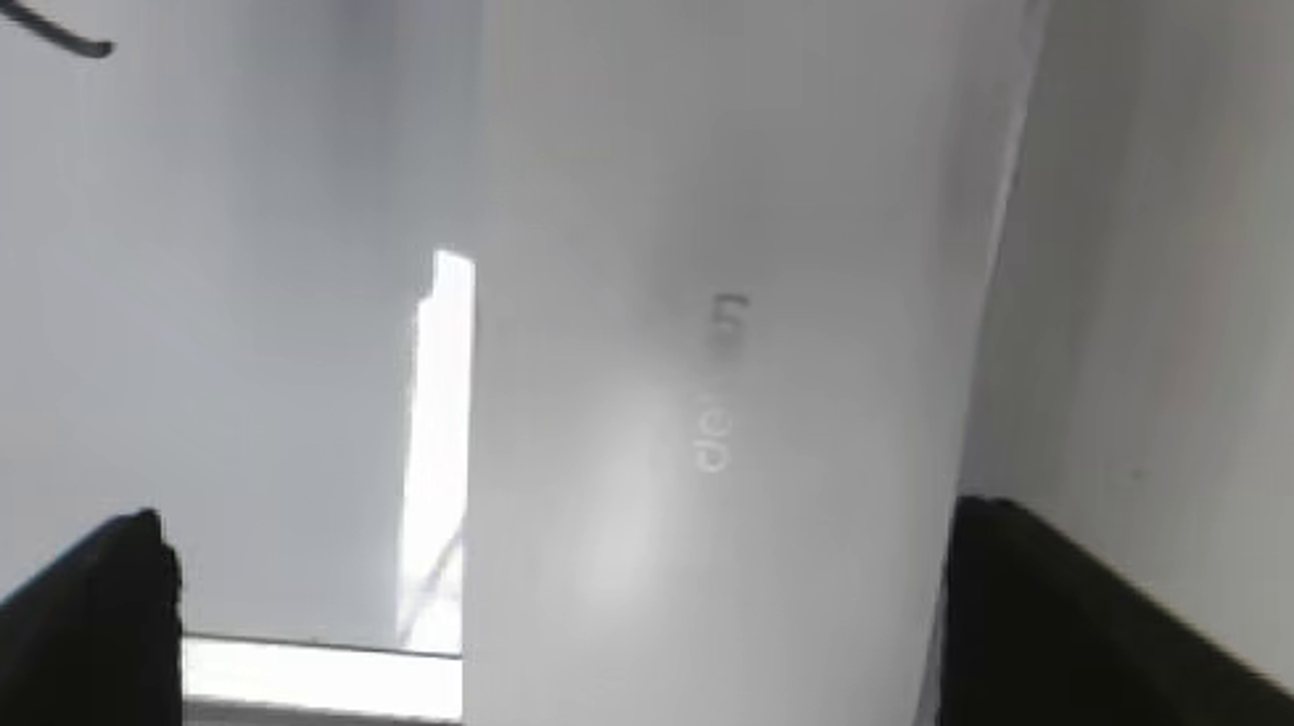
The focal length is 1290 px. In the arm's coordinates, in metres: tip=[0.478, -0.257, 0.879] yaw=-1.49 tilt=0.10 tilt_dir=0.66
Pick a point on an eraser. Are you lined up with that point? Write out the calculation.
Eraser: pixel (738, 294)
Spot straight below the gripper: (570, 385)
Offset right in the image ≈ 0.021 m
Offset up in the image ≈ 0.012 m
Image right, in the arm's axes = (cos(yaw), sin(yaw)) = (cos(-1.49), sin(-1.49)) = (0.081, -0.997)
Image up, in the arm's axes = (-sin(yaw), cos(yaw)) = (0.997, 0.081)
Move = offset right * image right + offset up * image up = 0.021 * (0.081, -0.997) + 0.012 * (0.997, 0.081) = (0.014, -0.020) m
New position = tip + move = (0.478, -0.257) + (0.014, -0.020) = (0.492, -0.277) m
Distance to move = sqrt(0.014^2 + (-0.020)^2) = 0.024 m
Lined up (within 0.02 m)? 0.024 >= 0.02, so no
